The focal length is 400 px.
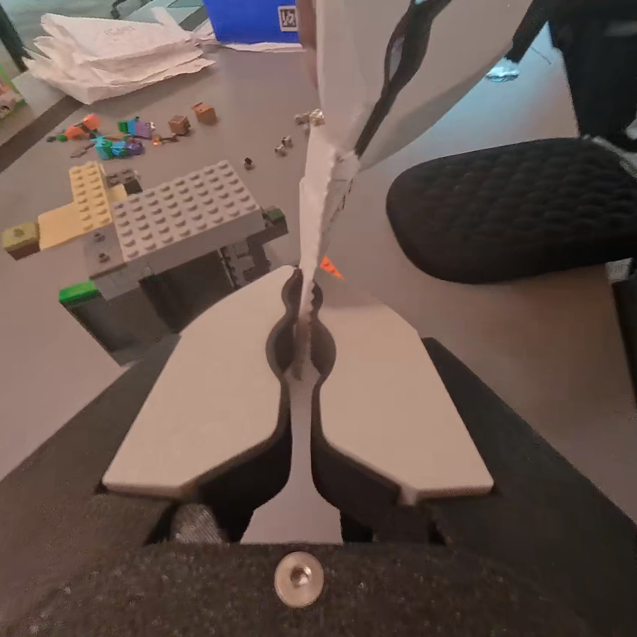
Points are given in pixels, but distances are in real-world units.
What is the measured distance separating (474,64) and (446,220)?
174 mm

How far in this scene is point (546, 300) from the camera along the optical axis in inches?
10.13

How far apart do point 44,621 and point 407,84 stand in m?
0.133

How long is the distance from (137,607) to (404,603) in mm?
31

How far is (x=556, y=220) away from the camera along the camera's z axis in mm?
270

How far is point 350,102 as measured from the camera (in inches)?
4.50

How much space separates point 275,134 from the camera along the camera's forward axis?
41.2cm

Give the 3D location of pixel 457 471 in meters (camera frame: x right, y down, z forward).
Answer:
(0.023, 0.025, 0.068)

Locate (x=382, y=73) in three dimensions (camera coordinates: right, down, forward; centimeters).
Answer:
(1.8, -6.9, 11.0)

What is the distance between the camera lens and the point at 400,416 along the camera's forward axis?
77 millimetres

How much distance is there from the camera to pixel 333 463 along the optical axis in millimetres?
71

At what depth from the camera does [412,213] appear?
293 mm

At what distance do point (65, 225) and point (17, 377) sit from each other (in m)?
0.117

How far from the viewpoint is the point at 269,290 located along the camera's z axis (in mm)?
110

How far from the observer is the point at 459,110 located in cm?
40.4

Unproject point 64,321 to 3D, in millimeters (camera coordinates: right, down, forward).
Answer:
(-182, 0, 283)
